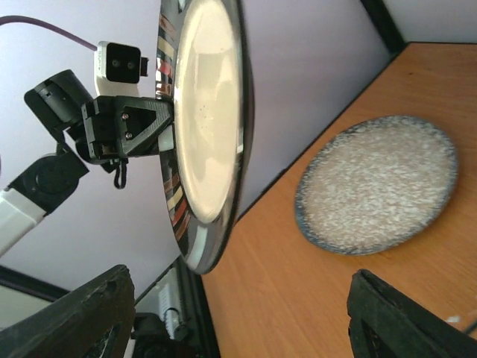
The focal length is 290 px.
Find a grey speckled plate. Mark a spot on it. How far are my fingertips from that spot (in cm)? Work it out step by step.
Where the fingertips would meet: pixel (242, 277), depth ≈ 9.6 cm
Grey speckled plate: pixel (380, 182), depth ≈ 47.6 cm
Ahead = object depth - fingertip depth = 47.6 - 9.6 = 38.0 cm
Right of the fingertips ≈ 23.2 cm
Down from the fingertips ≈ -2.5 cm
Straight-line distance = √(ahead² + right² + down²) = √(38.0² + 23.2² + (-2.5)²) = 44.6 cm
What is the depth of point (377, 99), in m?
0.606
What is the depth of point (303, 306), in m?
0.455
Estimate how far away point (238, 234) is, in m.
0.681
